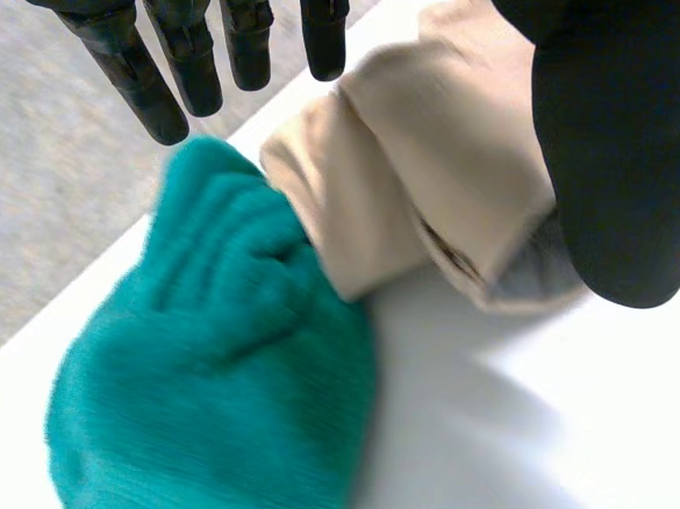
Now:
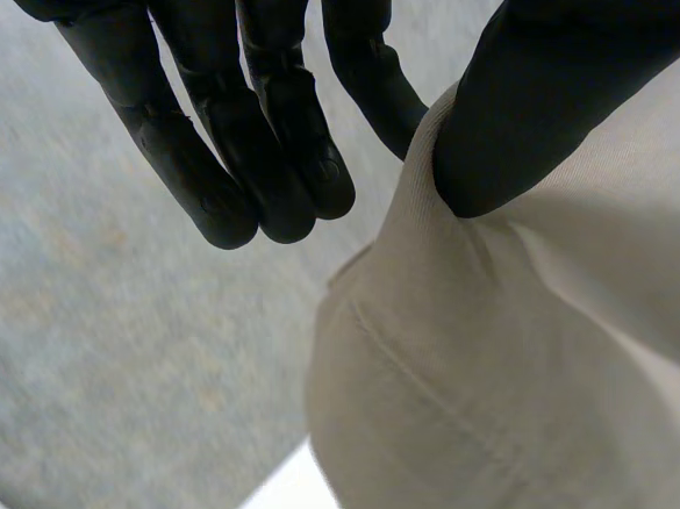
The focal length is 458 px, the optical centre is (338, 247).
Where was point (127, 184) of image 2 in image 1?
out of view
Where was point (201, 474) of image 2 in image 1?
out of view
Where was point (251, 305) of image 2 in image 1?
[16, 109]
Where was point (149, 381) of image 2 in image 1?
out of view
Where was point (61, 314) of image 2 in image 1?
out of view
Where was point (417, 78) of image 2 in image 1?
out of view
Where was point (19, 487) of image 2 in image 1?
out of view
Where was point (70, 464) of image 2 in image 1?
out of view
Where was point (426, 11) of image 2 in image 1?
out of view
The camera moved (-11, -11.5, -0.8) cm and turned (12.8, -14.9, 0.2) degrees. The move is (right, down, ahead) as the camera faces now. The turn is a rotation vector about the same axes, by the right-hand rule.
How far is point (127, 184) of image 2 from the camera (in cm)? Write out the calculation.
In image 1: out of view, so can't triangulate
Depth ≈ 61.4 cm
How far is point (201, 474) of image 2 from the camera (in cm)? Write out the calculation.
In image 1: out of view, so can't triangulate
Depth ≈ 65.3 cm
